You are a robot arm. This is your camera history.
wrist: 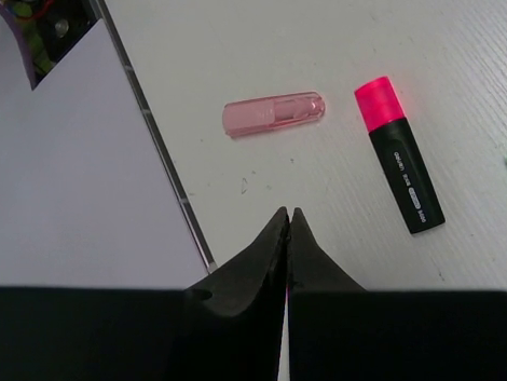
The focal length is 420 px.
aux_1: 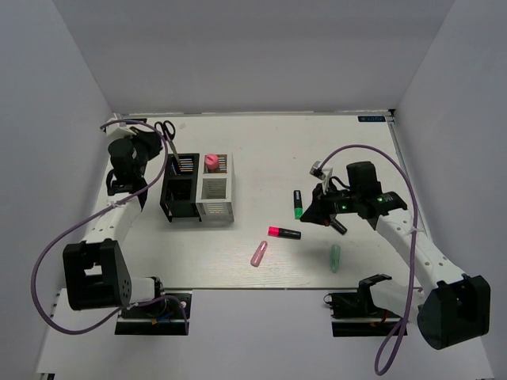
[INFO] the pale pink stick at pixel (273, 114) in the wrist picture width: 1 in
